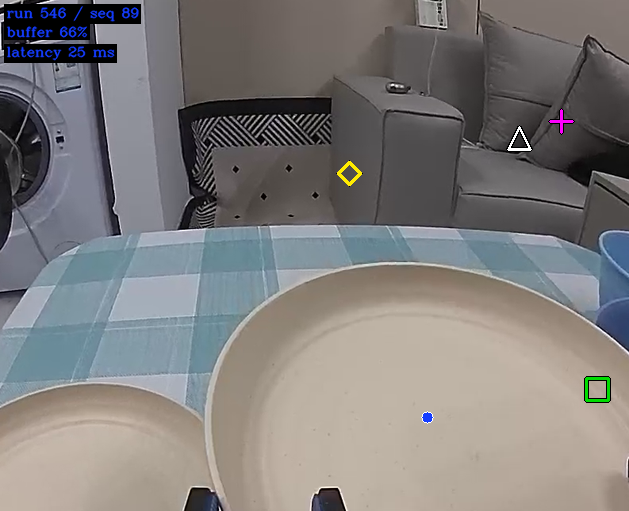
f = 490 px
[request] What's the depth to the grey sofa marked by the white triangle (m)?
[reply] 1.463 metres
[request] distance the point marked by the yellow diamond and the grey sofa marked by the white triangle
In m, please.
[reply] 0.587 metres
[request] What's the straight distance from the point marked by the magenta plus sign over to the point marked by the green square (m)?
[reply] 1.337 metres
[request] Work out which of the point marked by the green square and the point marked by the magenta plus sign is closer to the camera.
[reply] the point marked by the green square
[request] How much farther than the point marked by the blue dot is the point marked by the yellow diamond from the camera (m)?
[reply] 1.227 metres
